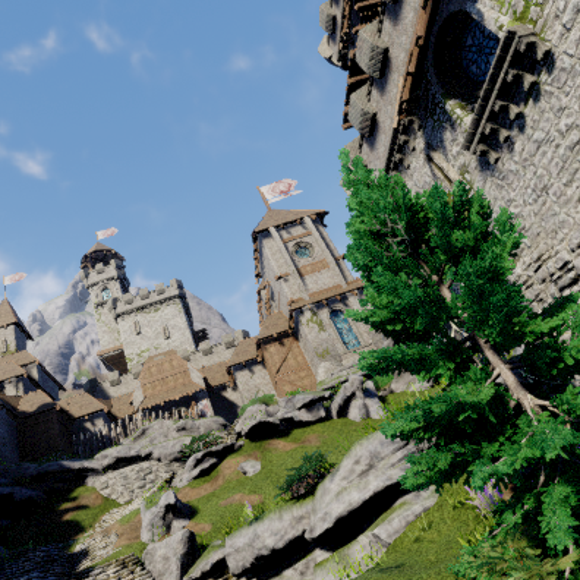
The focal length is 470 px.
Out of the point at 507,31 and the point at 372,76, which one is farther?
the point at 372,76

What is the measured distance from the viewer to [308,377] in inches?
1501

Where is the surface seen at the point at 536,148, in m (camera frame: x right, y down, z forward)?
(7.48, -4.30, 15.54)

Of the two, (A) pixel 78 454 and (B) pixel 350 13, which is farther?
(B) pixel 350 13

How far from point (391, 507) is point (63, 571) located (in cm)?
1367

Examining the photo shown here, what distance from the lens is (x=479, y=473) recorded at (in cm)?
528

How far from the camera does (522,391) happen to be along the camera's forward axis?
6839mm

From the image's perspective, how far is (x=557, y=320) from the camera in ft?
23.8

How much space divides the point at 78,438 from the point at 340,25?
38.1m

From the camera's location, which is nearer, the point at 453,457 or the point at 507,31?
the point at 453,457

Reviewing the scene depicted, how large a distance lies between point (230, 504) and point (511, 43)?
1872 centimetres

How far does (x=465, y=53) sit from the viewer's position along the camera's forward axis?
18.4m

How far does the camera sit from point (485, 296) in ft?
21.0

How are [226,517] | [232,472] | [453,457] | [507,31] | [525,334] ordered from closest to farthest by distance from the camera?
[453,457] < [525,334] < [507,31] < [226,517] < [232,472]

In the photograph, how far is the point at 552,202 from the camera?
51.1 ft

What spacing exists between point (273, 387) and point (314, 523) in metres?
28.7

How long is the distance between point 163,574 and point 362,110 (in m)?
21.2

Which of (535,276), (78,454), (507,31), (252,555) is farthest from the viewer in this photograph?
(78,454)

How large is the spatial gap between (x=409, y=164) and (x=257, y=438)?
15.4 m

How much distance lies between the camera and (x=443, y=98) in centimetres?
1865

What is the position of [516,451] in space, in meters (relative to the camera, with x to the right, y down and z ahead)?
(2.56, 1.87, 5.60)

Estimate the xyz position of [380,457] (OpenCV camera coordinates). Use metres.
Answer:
(2.23, 4.28, 12.00)

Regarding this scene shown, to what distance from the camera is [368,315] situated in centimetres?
814
